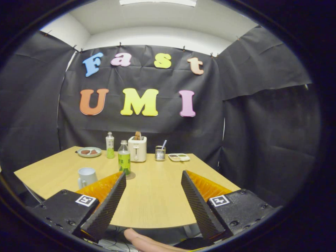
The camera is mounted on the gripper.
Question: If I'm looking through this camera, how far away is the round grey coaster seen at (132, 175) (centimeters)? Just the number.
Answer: 50.4

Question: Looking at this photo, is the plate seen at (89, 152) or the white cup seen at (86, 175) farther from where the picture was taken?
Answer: plate

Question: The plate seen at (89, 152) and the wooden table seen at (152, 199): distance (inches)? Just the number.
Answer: 27.2

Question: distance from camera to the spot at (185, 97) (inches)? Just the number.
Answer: 42.4

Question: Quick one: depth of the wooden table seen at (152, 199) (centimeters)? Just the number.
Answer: 31.9

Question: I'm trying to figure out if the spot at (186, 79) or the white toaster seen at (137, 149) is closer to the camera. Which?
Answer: white toaster seen at (137, 149)

